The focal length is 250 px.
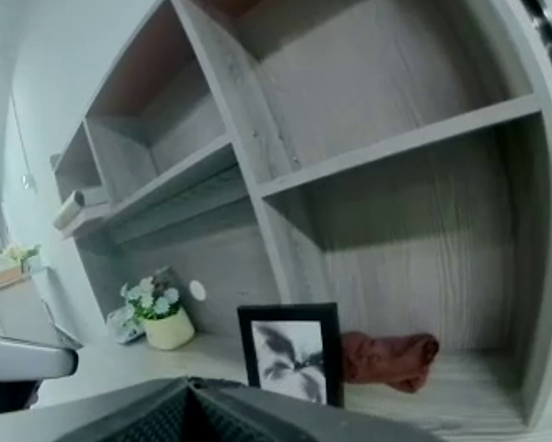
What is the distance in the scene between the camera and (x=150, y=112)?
1.559 feet

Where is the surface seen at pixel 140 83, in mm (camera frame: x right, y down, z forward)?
(-228, -263, 388)

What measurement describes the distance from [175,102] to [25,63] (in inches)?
54.71

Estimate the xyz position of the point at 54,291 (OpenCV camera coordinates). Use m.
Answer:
(-1.776, 0.564, 1.445)

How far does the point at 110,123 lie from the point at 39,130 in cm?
98.5

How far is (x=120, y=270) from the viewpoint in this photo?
2.166ft

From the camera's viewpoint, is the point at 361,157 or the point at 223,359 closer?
the point at 361,157

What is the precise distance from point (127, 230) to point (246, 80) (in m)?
0.52

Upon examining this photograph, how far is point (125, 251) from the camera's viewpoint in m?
0.66

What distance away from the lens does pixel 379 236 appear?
345 millimetres

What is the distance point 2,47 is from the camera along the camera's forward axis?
3.115 ft

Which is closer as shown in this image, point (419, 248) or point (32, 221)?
point (419, 248)

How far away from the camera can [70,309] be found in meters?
1.27

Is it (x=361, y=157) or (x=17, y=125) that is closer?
(x=361, y=157)

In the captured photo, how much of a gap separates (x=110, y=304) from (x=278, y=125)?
0.67m

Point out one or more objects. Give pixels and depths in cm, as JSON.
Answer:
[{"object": "reddish cloth", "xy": [388, 358], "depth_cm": 30.9}]

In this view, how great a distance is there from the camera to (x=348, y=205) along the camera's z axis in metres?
0.36

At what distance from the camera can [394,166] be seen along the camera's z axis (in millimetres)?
319
